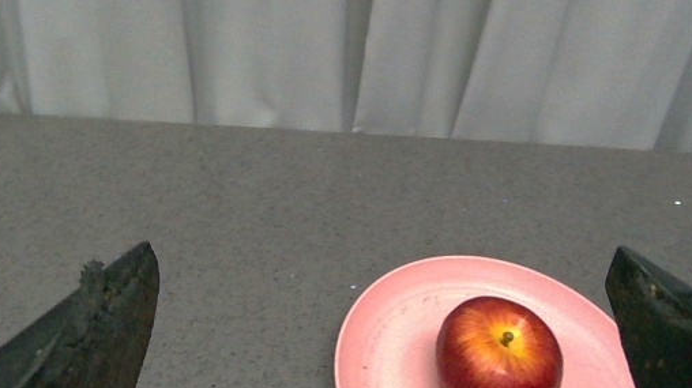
The vertical component of the apple near column 499, row 353's offset from the gripper axis, in the wrist image, is 21 centimetres down.
Ignoring sideways offset, the apple near column 499, row 353 is ahead of the fingertips along the tool axis by 15 centimetres.
The apple near column 499, row 353 lies to the gripper's right.
